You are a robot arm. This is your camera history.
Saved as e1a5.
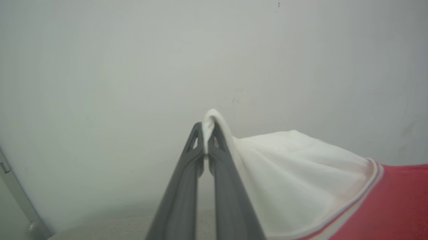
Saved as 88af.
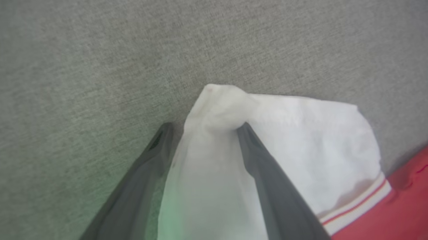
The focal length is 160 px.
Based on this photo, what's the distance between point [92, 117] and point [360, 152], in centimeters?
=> 16.2 centimeters
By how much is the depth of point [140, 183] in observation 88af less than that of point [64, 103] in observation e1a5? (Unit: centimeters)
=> 37.0 centimeters
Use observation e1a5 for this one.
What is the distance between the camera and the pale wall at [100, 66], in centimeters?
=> 41.8 centimeters
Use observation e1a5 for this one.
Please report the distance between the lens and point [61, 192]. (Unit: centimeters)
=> 51.9 centimeters
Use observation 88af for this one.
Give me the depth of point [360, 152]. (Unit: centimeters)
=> 10.4 centimeters
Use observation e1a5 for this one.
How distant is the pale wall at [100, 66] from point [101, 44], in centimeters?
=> 5.6 centimeters
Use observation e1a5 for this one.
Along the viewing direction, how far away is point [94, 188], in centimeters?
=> 52.4 centimeters
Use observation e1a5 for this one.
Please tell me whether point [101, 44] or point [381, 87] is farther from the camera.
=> Point [381, 87]
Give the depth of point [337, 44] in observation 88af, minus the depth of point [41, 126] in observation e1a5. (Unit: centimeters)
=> -34.7 centimeters
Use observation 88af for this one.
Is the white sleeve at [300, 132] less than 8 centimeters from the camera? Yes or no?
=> No
